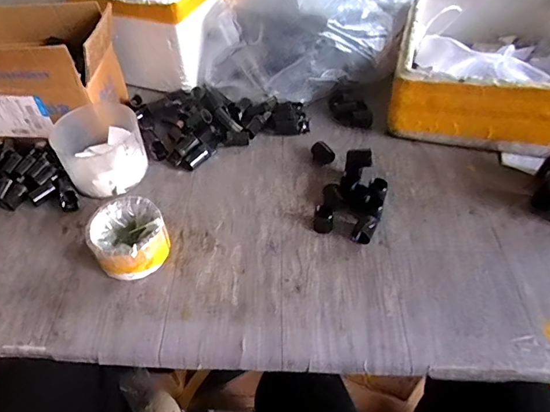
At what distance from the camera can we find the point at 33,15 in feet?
1.973

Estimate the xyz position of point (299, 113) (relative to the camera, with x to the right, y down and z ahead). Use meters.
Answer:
(0.036, -0.143, 0.661)

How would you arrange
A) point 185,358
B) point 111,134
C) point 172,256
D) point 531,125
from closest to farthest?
point 185,358, point 172,256, point 531,125, point 111,134

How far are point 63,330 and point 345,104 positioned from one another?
0.488 metres

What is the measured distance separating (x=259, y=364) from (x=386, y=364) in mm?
120

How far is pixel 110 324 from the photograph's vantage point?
1.436 feet

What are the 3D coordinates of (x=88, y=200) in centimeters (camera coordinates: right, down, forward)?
(-25.2, -0.7, 55.4)

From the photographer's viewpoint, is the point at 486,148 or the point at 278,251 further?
the point at 486,148

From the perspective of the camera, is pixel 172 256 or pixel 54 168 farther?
pixel 54 168

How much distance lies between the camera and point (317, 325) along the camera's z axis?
436 millimetres

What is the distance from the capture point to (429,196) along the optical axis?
55.0 centimetres

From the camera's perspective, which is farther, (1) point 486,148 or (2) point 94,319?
(1) point 486,148

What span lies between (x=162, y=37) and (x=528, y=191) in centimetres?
54.7

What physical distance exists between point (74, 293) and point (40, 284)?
46mm

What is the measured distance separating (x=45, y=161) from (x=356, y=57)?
0.475 metres

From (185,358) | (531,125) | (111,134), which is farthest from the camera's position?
(111,134)

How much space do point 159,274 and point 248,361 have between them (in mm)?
146

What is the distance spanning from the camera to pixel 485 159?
0.590 meters

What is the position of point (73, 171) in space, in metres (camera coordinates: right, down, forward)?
(-0.260, -0.044, 0.529)

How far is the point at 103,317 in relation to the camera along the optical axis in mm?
443

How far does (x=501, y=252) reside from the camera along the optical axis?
49.2cm

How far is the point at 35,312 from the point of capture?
448 millimetres

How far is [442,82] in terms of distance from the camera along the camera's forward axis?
0.536 m
